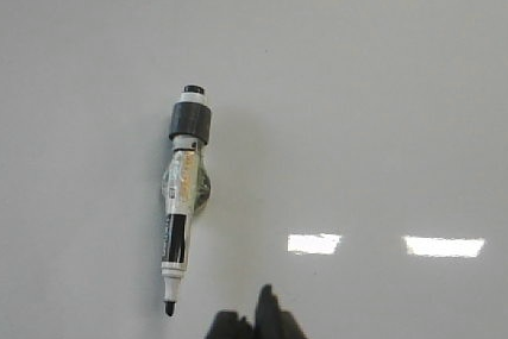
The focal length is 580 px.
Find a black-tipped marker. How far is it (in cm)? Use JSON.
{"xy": [183, 200], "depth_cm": 34.4}
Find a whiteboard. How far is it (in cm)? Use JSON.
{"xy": [470, 102], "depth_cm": 38.1}
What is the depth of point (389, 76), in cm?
38.3
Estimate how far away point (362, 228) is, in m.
0.368
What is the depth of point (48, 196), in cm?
36.8
